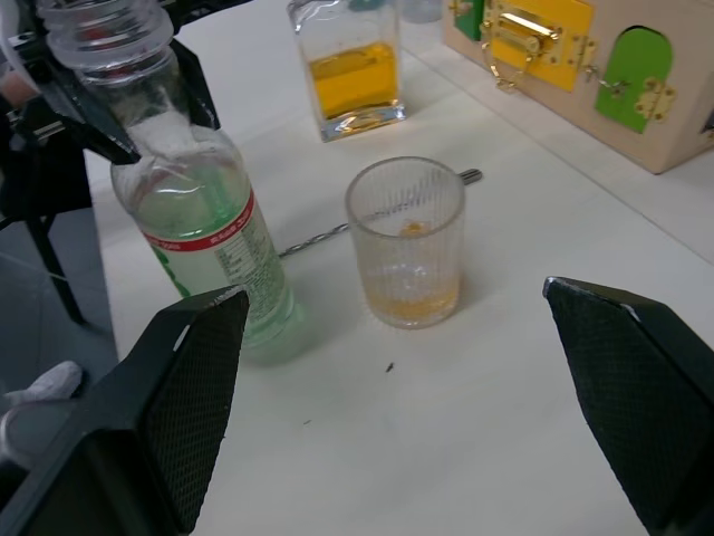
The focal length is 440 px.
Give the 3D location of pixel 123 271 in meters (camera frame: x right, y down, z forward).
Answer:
(-0.194, 0.006, 0.362)

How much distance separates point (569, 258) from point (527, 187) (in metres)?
0.08

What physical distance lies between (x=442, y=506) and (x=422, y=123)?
34.4cm

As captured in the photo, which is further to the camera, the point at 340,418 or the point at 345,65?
the point at 345,65

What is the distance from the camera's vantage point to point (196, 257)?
0.21 metres

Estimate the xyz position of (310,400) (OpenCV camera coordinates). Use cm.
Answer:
(-2.9, 8.5, 27.6)

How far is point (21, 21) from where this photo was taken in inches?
7.00

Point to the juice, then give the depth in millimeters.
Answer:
(213,262), 217 millimeters

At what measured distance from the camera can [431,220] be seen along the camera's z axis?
11.31 inches

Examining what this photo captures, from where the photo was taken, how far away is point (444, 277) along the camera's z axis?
0.27 meters

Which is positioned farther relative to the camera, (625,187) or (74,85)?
(625,187)

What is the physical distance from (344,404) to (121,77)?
20.7 cm

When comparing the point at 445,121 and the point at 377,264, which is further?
the point at 445,121

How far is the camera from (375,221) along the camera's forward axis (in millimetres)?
283

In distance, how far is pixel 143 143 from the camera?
0.17 m

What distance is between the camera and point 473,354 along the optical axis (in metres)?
0.28

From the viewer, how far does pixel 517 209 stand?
350mm

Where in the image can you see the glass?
(406, 239)

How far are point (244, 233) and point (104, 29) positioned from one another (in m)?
0.10
